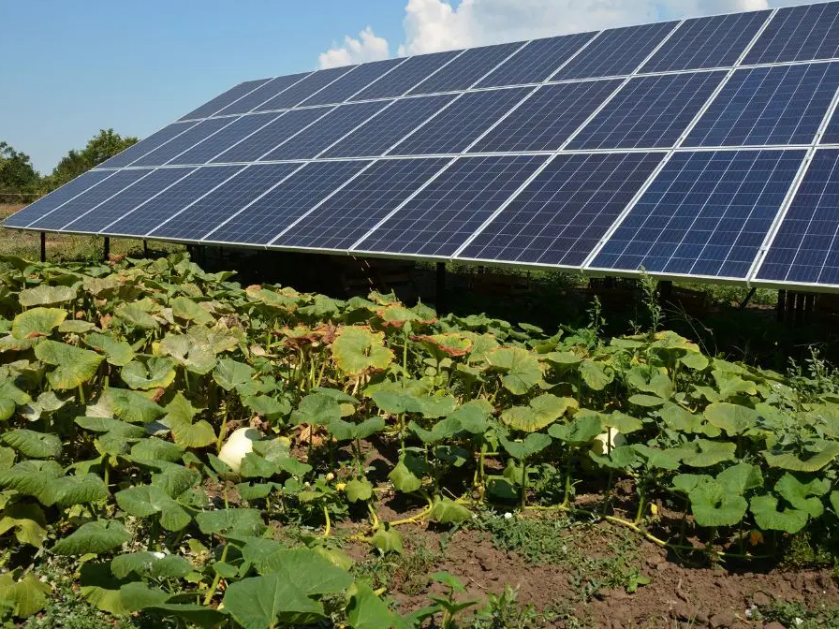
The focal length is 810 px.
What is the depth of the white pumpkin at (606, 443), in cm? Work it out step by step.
Edges: (594, 451), (619, 431)
Actual size: about 23.3 cm
Apparent size = sqrt((619 - 594)^2 + (451 - 431)^2) = 32 px
Distance from the camera = focal length * actual size / apparent size = 810 * 23.3 / 32 = 589.8 cm
